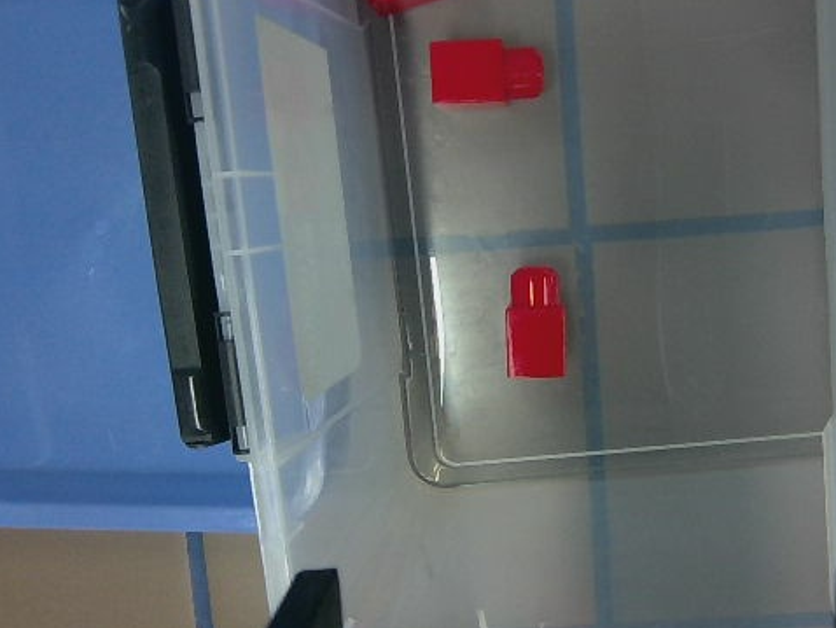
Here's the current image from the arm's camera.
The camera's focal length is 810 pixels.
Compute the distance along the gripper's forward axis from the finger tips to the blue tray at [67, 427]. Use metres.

about 0.308 m

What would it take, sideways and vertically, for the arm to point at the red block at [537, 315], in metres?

left: 0.006 m and up: 0.015 m

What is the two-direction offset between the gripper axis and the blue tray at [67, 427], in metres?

left: 0.281 m and down: 0.058 m

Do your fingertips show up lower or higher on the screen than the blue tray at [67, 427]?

lower

